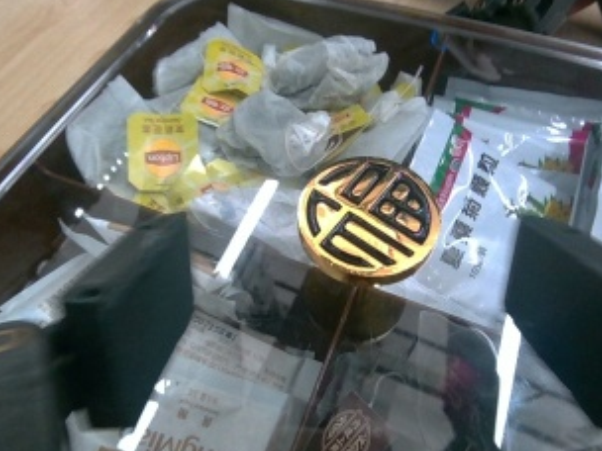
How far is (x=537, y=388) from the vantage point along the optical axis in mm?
114

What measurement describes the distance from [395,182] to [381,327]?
0.050m

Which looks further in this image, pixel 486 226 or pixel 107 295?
pixel 486 226

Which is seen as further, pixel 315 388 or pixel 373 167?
pixel 315 388

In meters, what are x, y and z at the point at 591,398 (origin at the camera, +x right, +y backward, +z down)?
(0.050, -0.072, 0.030)

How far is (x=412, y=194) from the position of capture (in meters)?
0.099

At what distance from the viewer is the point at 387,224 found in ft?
0.313

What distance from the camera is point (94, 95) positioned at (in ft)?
0.557

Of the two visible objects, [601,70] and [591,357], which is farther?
[601,70]

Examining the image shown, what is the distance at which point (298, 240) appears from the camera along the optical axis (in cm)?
14.1

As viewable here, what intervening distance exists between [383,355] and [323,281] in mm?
28

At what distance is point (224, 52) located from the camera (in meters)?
0.203

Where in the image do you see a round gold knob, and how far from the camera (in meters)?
(371, 220), 0.096 meters

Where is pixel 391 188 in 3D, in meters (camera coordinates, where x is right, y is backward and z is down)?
(0.021, -0.100, -0.009)

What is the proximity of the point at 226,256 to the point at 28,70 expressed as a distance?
0.223 m

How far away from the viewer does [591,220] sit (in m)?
0.130

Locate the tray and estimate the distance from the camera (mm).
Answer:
(10, 177), 150 mm

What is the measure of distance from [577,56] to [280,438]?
0.617 feet

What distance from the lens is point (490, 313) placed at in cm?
12.8
